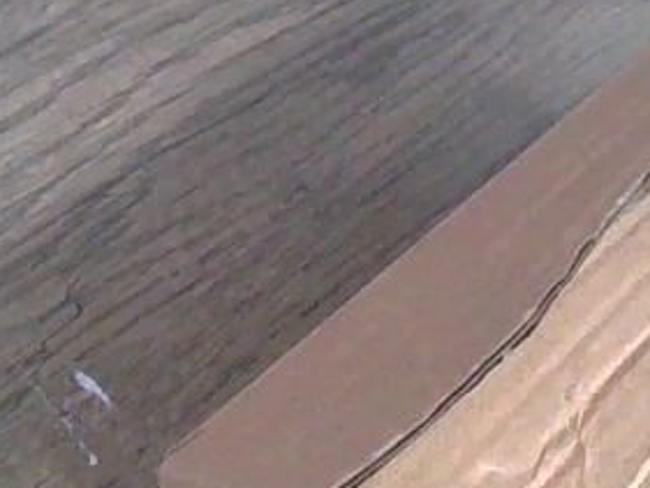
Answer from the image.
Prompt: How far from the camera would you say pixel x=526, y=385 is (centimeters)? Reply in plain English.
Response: The camera is 14.2 centimetres from pixel x=526, y=385.

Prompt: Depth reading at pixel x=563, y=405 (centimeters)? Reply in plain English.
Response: I'd estimate 14.2 centimetres.

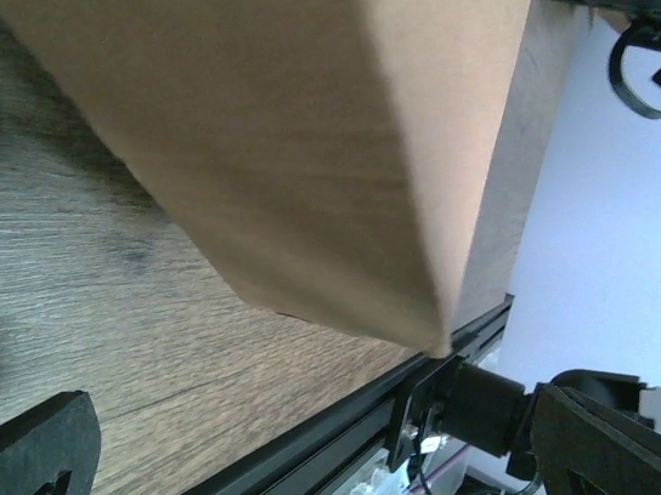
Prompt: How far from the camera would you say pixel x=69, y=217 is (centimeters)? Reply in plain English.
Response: The camera is 10.2 centimetres from pixel x=69, y=217.

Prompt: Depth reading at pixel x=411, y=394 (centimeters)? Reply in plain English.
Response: I'd estimate 33.1 centimetres.

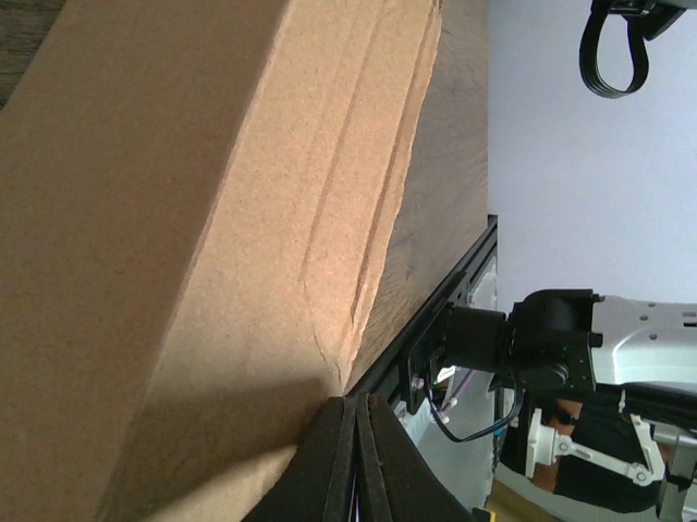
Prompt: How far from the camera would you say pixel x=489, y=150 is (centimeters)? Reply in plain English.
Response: The camera is 66.0 centimetres from pixel x=489, y=150.

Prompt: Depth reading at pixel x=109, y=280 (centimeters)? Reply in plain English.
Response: I'd estimate 6.8 centimetres.

